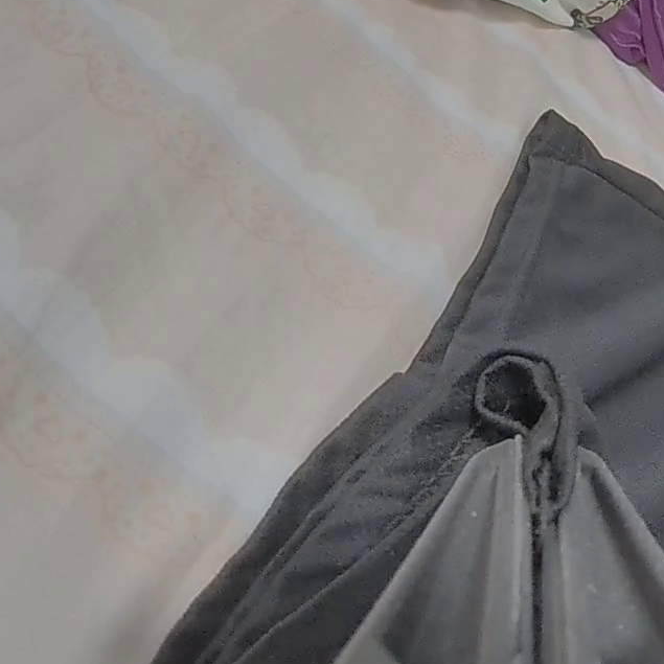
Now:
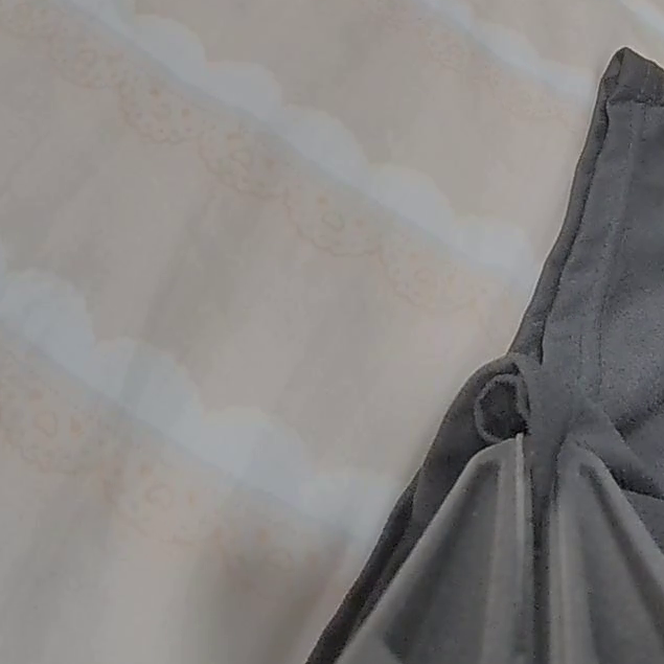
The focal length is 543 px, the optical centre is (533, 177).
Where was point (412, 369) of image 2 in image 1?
[319, 354]
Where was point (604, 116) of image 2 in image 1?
[526, 166]
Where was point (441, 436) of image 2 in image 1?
[345, 425]
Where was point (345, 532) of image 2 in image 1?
[231, 500]
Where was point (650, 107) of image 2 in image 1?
[569, 165]
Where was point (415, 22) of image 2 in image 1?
[364, 60]
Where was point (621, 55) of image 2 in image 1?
[547, 117]
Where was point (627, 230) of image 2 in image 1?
[539, 266]
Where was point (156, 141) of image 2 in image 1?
[114, 110]
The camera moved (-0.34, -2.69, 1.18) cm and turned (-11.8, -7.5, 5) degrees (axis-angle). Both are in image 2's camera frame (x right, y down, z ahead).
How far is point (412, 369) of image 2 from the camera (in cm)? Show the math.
Same point in image 1: (319, 354)
Lens distortion: too large to triangulate
Depth ≈ 12.9 cm
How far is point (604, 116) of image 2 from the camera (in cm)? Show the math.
Same point in image 1: (526, 166)
Lens distortion: small
With the camera's turn undone = (526, 166) rotated by (11.8, 7.5, -5) degrees = (592, 49)
Shift in y = 49 − 116 = -67 px
Pixels from centre = 49 − 177 = -128 px
Depth = (focal length × move down − pixels from centre × move ahead) ÷ shift = (543 × (-2.69) − (-128) × 1.18) ÷ (-67) = (-1460.67 − (-151.04)) ÷ (-67) = -1309.63 ÷ (-67) = 19.5 cm
